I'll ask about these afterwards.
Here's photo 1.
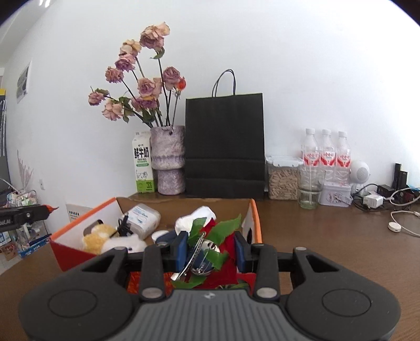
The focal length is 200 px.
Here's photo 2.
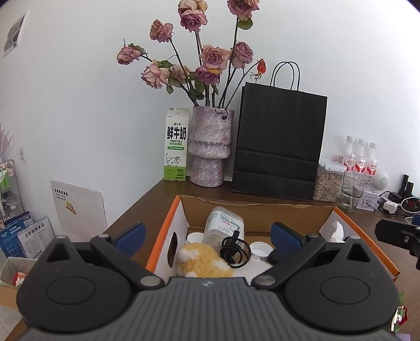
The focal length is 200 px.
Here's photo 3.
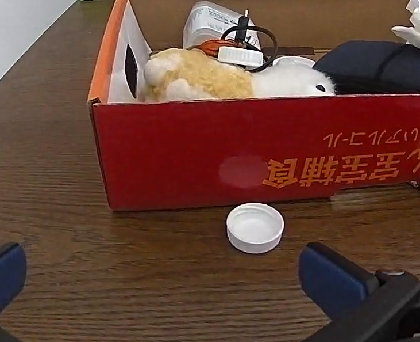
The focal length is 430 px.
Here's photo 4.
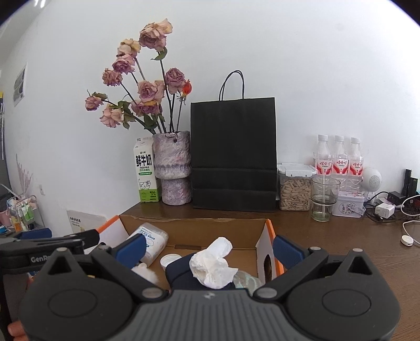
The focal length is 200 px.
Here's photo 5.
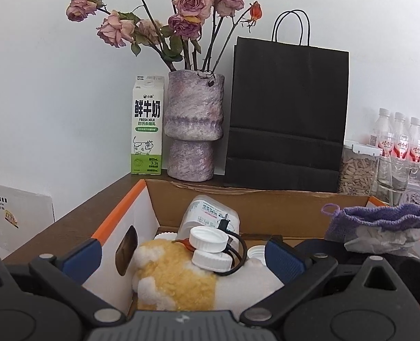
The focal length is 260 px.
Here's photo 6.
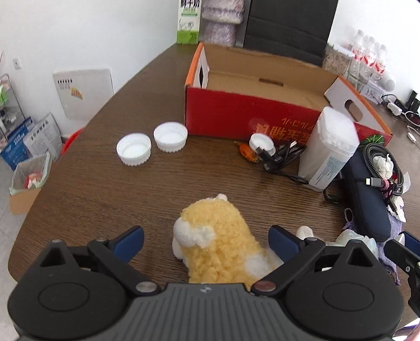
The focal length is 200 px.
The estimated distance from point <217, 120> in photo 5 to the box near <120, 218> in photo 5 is 15.0 inches.
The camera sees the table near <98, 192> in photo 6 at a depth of 7.8 inches.
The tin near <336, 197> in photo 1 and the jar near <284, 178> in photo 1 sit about 7.0 inches from each other.
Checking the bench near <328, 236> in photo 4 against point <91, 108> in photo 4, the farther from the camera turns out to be point <91, 108> in photo 4.
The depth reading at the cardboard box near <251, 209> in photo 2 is 14.3 inches.
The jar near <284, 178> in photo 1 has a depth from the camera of 22.4 inches.
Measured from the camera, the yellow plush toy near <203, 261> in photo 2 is 8.6 inches away.
